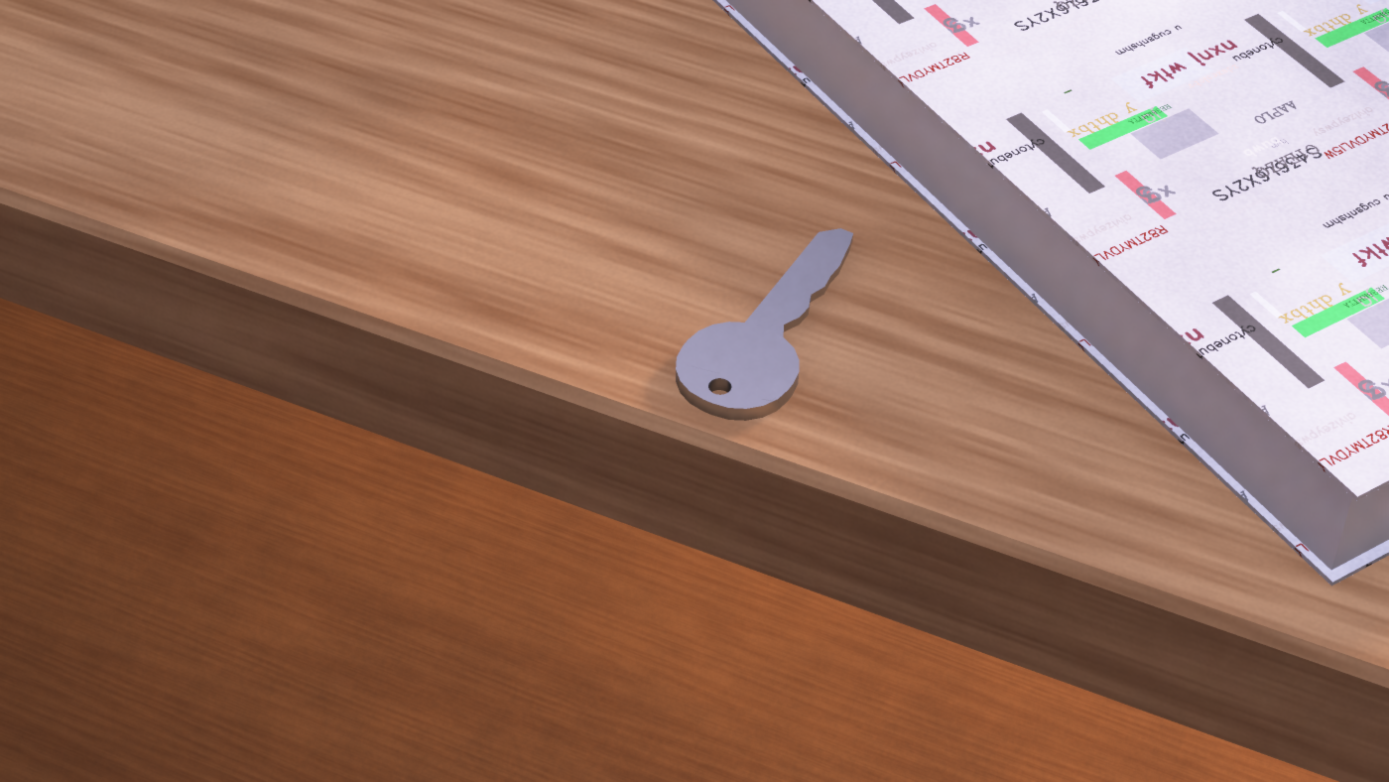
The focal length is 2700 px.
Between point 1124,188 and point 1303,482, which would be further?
point 1124,188

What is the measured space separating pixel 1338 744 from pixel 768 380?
0.368 feet

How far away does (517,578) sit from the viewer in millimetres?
1445

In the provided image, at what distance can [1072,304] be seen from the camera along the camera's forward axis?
18.68 inches

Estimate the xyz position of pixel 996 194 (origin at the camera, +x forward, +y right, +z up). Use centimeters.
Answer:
(48.2, 5.4, 3.5)

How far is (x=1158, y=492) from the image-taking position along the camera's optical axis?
0.45 metres

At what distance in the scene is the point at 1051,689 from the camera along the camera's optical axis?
140.0 cm

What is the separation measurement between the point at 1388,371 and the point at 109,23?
0.842 ft

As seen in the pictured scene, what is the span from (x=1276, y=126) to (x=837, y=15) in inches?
3.29

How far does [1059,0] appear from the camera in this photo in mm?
511

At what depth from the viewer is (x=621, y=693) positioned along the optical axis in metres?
1.39

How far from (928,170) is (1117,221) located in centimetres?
4.6

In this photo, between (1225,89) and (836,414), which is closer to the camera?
(836,414)

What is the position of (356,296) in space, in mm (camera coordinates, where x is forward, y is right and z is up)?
(480, -60, 17)

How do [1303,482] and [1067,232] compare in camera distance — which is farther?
[1067,232]

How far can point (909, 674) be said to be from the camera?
1.41m

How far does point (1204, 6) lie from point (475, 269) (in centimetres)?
14.7

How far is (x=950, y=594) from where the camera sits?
17.92 inches

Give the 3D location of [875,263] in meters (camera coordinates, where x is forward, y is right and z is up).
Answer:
(0.489, 0.033, 0.023)

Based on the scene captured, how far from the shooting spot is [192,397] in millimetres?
1535

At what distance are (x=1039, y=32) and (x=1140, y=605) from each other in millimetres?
122
